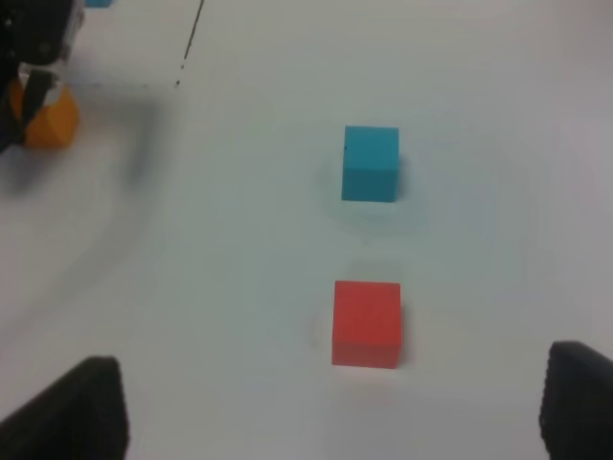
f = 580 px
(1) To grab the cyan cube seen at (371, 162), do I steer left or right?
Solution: Right.
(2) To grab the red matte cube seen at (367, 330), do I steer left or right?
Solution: Right.
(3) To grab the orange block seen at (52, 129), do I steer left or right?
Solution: Left.
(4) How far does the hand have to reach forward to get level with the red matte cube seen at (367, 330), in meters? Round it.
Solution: 0.19 m.
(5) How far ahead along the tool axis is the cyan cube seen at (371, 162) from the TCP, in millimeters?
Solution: 301 mm.
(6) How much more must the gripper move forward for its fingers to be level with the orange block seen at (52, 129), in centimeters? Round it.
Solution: 36 cm.
